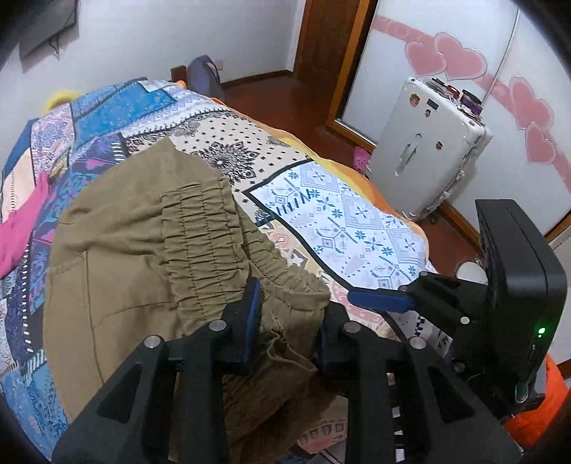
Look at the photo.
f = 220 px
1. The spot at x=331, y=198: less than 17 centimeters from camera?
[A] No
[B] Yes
[A] No
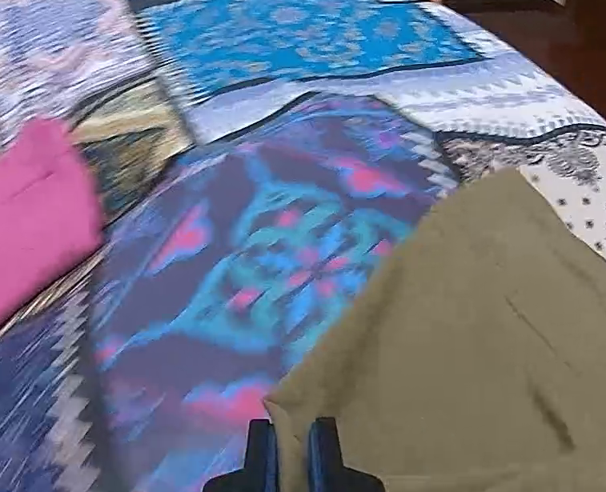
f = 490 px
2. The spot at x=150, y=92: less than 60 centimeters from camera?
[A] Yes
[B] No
[A] Yes
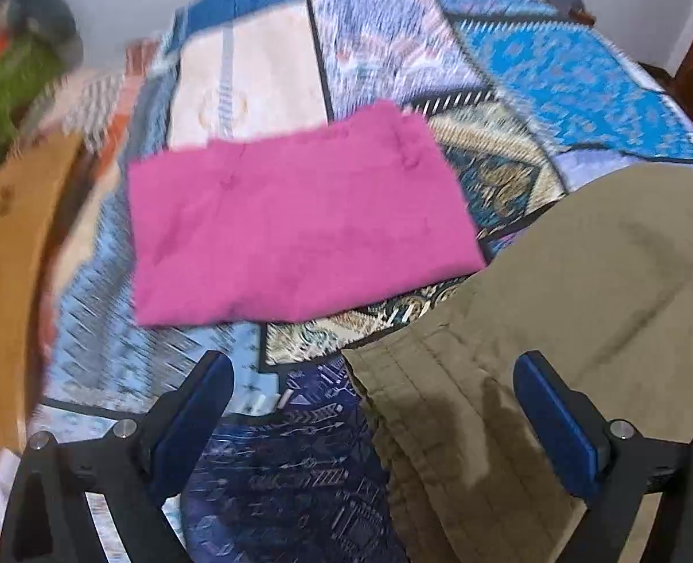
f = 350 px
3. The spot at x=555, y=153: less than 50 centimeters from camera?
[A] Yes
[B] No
[A] Yes
